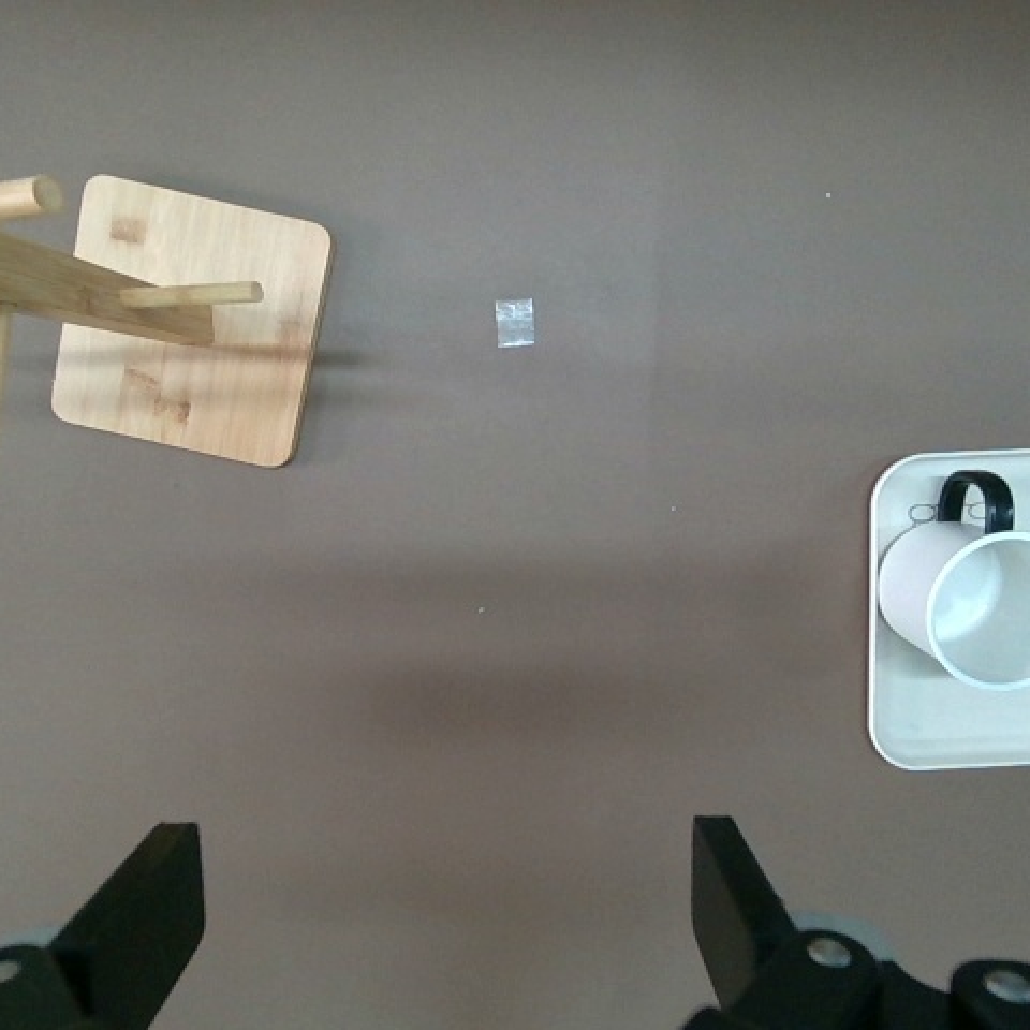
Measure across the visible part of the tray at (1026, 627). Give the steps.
Physical size ≈ 22.0 cm
Opposite edges: (1026, 449), (1026, 764)
Apparent size = 764 - 449 = 315 px
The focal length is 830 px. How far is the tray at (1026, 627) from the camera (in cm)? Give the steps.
Distance = focal length * physical size / apparent size = 830 * 22.0 / 315 = 58.0 cm
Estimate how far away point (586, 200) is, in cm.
52.9
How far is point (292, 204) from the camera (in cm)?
52.9
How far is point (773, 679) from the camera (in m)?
0.570
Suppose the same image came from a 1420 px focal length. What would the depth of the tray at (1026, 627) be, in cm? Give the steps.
Distance = focal length * physical size / apparent size = 1420 * 22.0 / 315 = 99.2 cm
